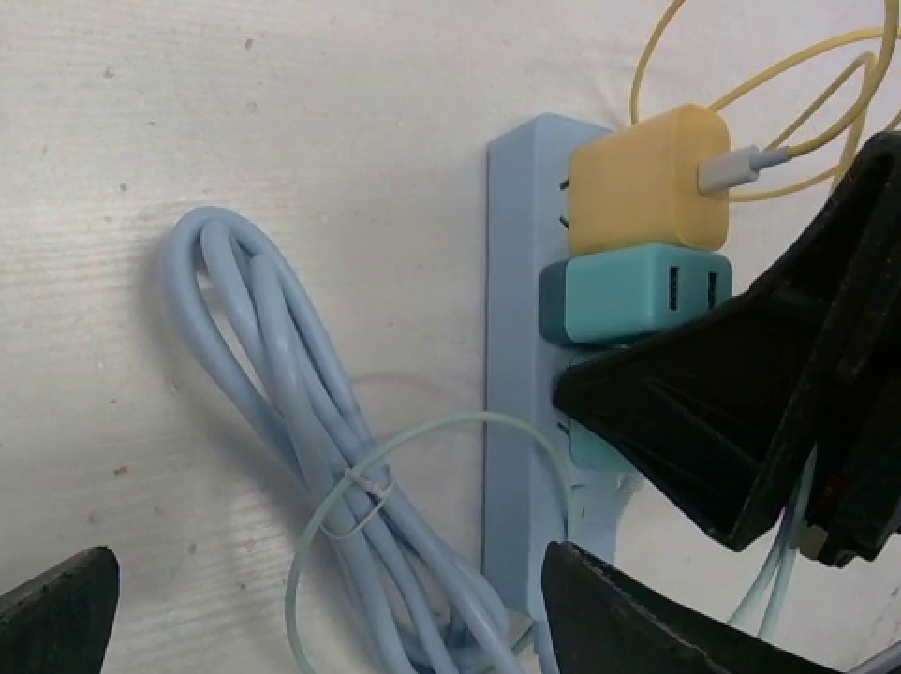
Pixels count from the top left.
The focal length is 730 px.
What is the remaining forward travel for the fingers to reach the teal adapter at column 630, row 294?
Approximately 9.0 centimetres.
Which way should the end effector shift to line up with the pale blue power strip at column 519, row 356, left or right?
Right.
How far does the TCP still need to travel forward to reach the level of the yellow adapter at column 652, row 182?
Approximately 12.0 centimetres.
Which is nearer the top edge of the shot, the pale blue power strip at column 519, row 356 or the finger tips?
The pale blue power strip at column 519, row 356.
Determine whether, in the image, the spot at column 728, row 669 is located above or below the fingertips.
Below.
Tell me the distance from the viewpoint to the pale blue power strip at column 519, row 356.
Approximately 24.9 centimetres.
